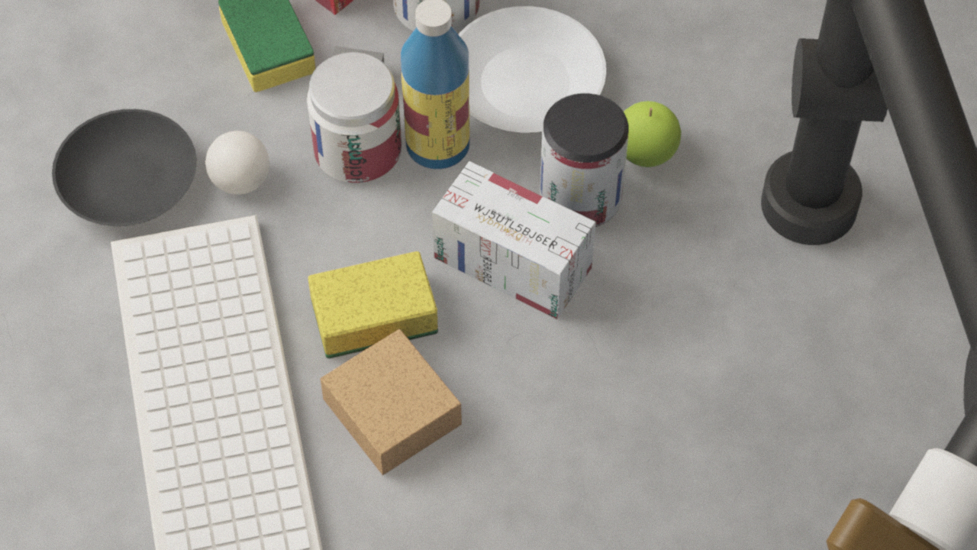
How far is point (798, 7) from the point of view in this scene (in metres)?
1.850

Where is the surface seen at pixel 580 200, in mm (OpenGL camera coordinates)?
(80, 65, -1669)

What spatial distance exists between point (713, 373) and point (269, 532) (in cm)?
40.0

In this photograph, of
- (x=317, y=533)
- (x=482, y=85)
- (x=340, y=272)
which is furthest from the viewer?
(x=482, y=85)

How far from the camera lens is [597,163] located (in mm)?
1623

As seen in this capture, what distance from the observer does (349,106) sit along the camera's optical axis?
5.449 feet

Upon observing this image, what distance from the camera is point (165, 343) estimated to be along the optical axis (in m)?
1.627

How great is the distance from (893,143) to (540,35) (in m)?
0.346

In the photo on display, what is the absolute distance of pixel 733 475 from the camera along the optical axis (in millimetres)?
1580

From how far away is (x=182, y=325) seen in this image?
1.638 meters

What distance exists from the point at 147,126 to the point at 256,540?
43.1cm

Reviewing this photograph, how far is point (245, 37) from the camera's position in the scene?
1787mm

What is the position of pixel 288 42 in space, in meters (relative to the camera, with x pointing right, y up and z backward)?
(-0.186, 0.217, -1.784)

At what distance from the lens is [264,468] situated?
1564 millimetres

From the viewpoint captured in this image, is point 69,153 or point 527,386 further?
point 69,153

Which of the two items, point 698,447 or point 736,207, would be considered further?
point 736,207

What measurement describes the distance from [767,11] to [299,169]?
1.574 ft
